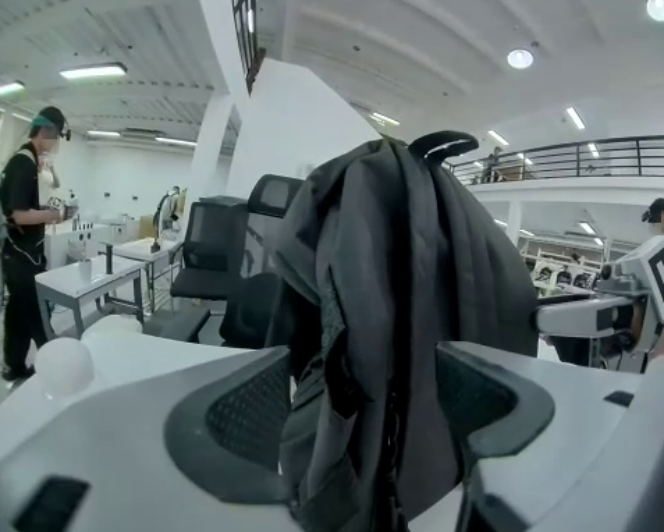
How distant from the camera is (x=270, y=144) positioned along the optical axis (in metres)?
3.008

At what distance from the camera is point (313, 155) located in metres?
3.187

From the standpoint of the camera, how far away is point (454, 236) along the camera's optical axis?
0.556 ft

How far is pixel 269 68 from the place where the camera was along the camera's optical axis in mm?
2699

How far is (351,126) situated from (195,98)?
8.509 feet

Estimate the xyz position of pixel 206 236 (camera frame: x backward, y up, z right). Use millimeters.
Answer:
(-1613, 226, -1028)

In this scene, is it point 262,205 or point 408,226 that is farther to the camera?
point 262,205

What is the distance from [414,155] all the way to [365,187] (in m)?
0.073

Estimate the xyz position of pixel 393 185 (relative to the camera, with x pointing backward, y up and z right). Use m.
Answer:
(-0.162, 0.067, 0.050)

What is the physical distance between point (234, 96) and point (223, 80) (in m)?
0.475

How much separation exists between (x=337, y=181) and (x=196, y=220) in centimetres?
180.2

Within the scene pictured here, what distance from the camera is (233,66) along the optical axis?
1.730m

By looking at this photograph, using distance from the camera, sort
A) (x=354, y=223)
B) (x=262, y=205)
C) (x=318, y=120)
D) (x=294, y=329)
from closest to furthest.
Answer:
(x=354, y=223) → (x=294, y=329) → (x=262, y=205) → (x=318, y=120)

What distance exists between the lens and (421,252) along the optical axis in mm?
153

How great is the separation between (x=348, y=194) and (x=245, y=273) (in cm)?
83.5

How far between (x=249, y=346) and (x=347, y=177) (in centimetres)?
87.0

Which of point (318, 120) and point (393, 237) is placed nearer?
point (393, 237)

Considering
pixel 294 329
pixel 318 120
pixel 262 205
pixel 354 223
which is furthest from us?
pixel 318 120

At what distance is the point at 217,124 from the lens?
2092 mm

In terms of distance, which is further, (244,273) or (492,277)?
(244,273)

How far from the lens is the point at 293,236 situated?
16.4 centimetres

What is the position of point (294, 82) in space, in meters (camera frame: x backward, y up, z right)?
(-2.849, 3.099, -0.750)

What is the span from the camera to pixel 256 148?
9.787ft
